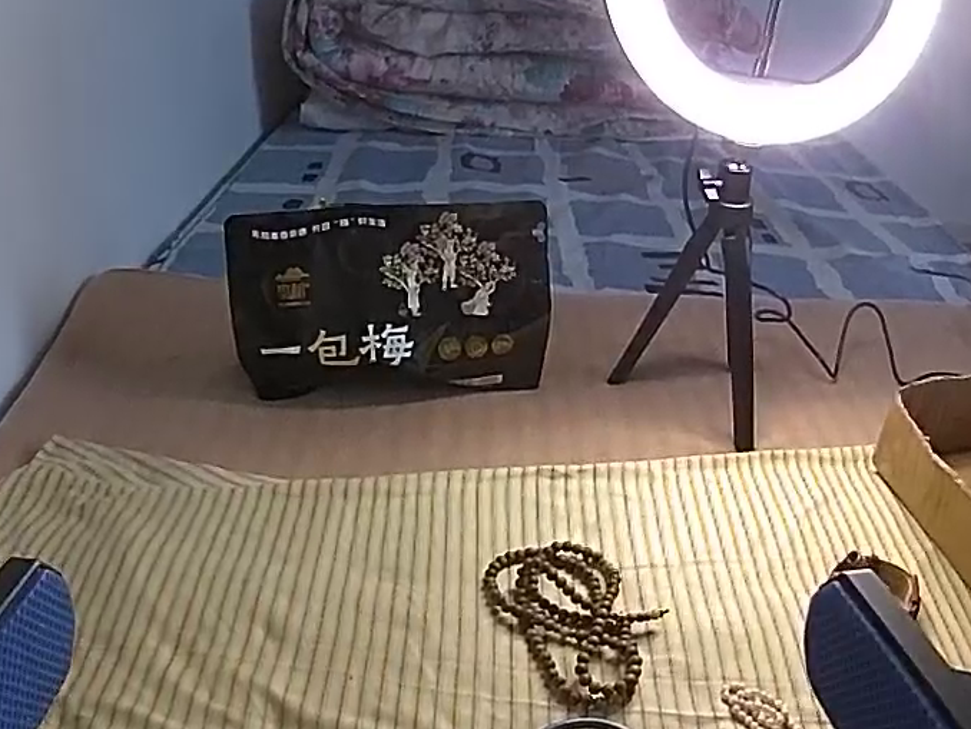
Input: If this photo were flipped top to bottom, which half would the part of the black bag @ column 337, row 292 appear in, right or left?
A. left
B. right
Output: A. left
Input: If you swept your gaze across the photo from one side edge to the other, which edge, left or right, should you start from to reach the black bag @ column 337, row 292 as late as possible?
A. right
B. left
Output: A. right
